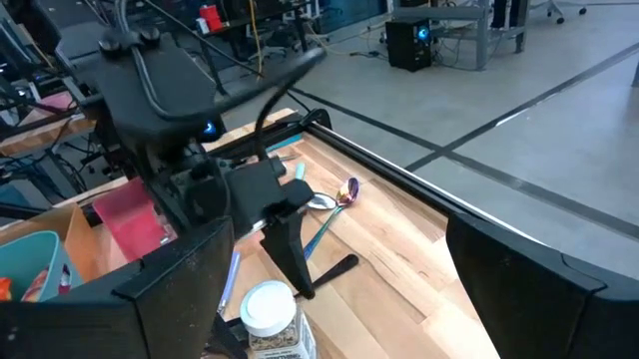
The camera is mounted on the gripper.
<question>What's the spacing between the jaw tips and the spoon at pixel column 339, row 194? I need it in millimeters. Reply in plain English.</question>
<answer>From the end effector fingertips to the spoon at pixel column 339, row 194 it is 411 millimeters.</answer>
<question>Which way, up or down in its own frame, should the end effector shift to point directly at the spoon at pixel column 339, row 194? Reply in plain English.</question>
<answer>In the tool frame, the vertical direction toward the spoon at pixel column 339, row 194 is down.</answer>
